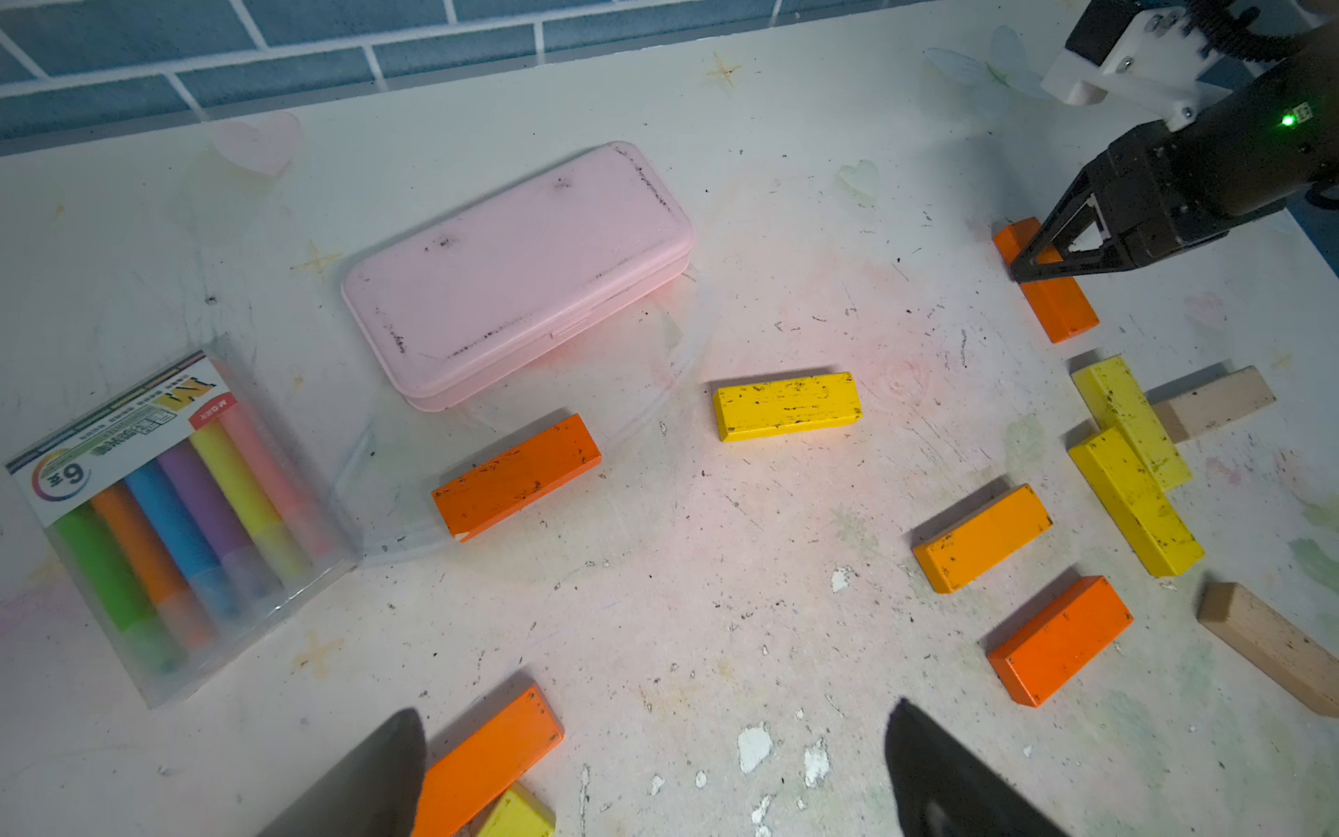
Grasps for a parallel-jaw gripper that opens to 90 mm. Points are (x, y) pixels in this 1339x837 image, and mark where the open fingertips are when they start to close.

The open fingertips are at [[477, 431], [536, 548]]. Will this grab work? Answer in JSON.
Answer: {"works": true}

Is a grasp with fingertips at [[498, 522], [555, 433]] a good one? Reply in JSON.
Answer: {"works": false, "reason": "too_narrow"}

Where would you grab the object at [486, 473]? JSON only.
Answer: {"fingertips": [[502, 439], [543, 520]]}

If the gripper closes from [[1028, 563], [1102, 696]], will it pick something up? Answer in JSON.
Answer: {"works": true}

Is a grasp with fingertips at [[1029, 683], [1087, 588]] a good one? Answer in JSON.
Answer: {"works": false, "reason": "too_narrow"}

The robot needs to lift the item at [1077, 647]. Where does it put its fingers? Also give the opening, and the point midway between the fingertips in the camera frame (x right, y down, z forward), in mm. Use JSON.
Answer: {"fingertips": [[1027, 596], [1081, 681]], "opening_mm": 51, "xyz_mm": [240, 108, 281]}

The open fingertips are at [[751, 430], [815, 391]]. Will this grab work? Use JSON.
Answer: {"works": false, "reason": "too_narrow"}

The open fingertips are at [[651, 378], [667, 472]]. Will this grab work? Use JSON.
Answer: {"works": false, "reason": "misses"}

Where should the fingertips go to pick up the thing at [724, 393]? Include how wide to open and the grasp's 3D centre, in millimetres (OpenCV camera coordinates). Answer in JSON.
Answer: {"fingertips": [[774, 370], [793, 451]], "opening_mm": 51, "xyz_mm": [81, -20, 297]}

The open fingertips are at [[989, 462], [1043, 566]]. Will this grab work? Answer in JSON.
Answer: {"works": true}

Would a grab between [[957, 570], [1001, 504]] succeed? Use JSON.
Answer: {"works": false, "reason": "too_narrow"}

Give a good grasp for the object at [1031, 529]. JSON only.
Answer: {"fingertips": [[953, 498], [1001, 578]]}

